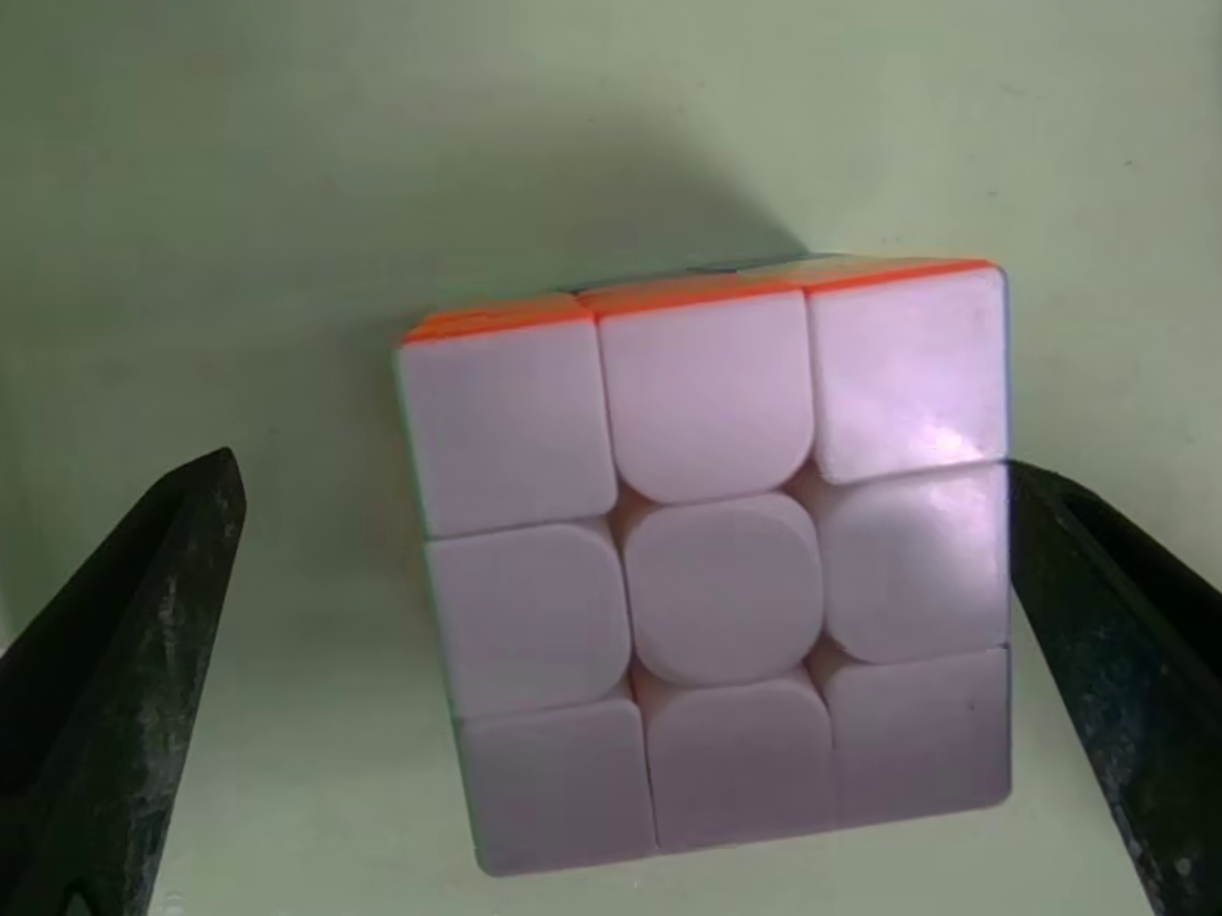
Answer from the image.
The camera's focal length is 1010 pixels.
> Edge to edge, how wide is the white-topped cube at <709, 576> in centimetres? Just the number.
1.9
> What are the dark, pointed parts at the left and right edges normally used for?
Gripping and picking up objects
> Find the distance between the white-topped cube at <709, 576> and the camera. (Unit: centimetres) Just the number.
9.5
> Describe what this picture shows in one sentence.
A puzzle cube with its white face towards the camera sits on a pale greenish surface between two dark gripper fingers.
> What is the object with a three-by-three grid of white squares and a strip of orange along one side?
A Rubik's-style puzzle cube
